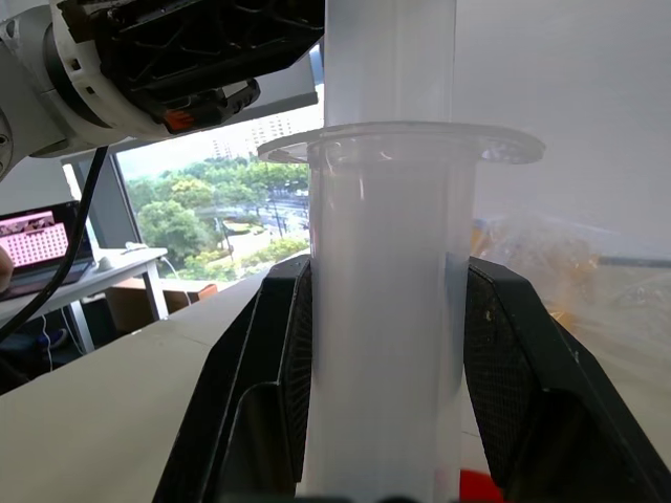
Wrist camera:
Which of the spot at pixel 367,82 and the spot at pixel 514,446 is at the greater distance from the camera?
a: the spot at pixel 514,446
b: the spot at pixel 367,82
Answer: b
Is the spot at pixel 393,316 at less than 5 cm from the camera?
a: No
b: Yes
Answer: a
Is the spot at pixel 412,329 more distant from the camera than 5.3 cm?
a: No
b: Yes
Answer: b
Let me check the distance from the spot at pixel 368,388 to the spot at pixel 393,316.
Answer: 1.6 cm
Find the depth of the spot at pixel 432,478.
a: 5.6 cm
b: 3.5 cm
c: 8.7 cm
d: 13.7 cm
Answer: c
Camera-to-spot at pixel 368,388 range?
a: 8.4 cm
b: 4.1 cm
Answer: a
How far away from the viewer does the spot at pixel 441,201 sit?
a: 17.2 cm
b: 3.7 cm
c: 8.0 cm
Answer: c
